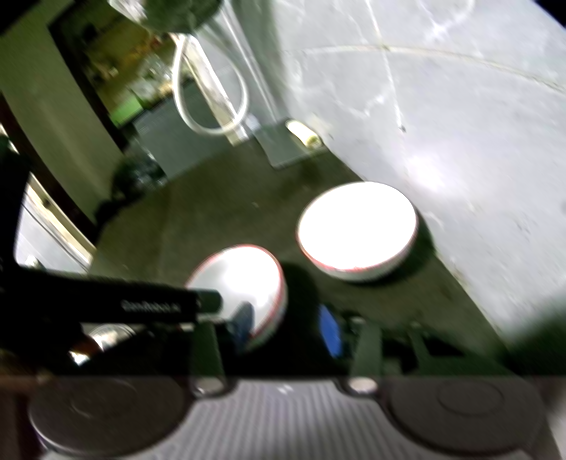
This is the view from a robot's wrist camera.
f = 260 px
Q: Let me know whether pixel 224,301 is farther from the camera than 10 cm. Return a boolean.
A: true
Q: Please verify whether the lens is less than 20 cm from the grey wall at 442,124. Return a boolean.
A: true
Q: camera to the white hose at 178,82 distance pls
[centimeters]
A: ~48.2 cm
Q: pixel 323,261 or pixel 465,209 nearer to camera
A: pixel 465,209
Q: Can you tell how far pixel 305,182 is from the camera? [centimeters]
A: ~30.9 cm
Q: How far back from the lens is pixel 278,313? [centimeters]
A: ~15.8 cm
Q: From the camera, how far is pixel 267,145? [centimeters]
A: ~41.6 cm
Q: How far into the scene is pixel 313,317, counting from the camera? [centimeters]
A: ~18.7 cm
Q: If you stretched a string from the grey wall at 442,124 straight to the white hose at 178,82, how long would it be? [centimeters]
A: ~58.4 cm
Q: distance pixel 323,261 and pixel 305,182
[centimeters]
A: ~15.3 cm
